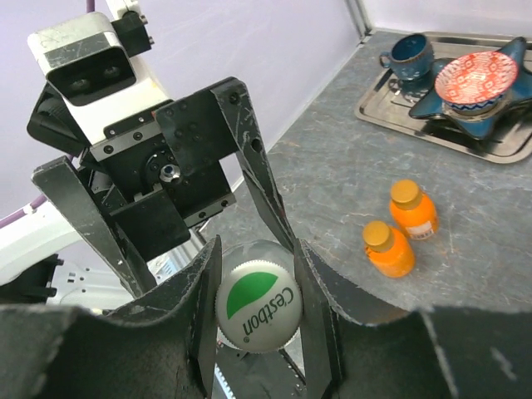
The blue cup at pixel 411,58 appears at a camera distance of 64.9 centimetres.
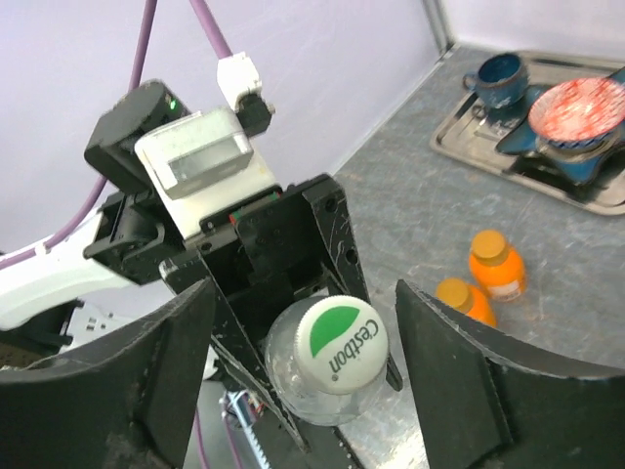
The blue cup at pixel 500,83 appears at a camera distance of 64.2 centimetres.
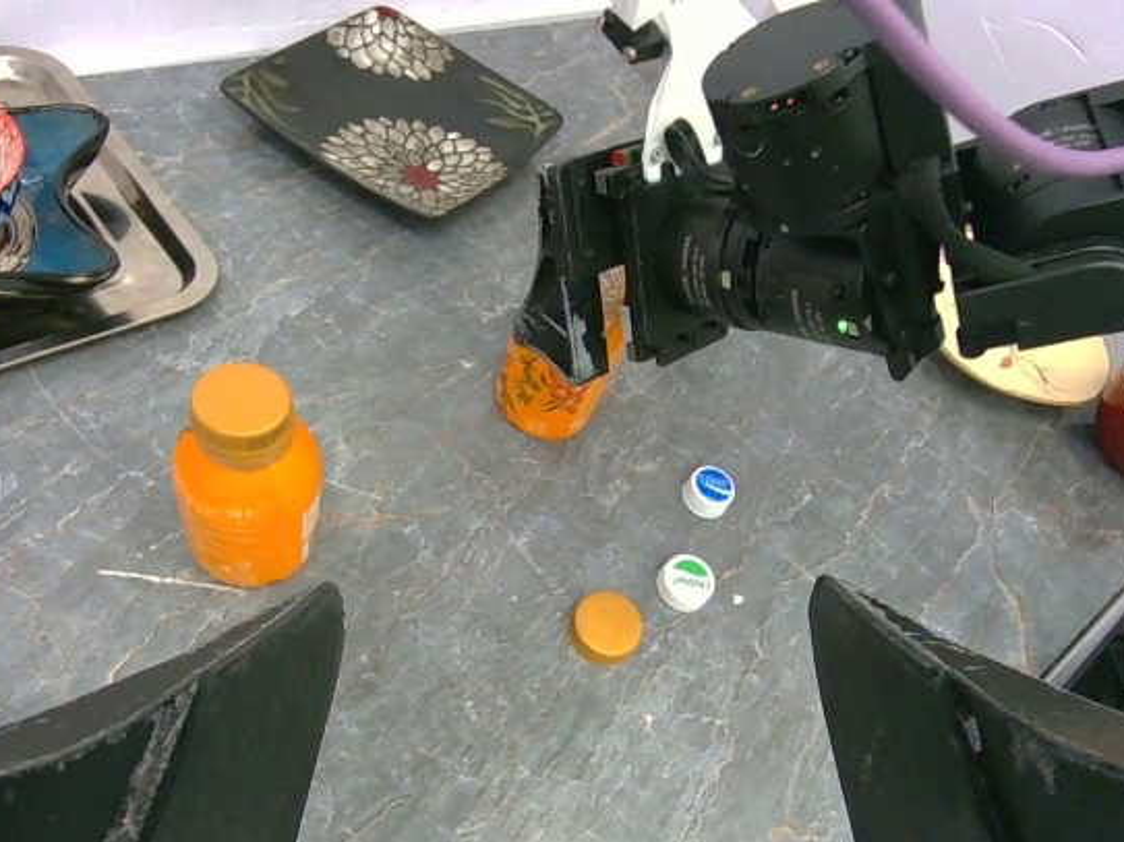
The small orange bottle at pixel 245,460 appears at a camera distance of 32.9 centimetres.
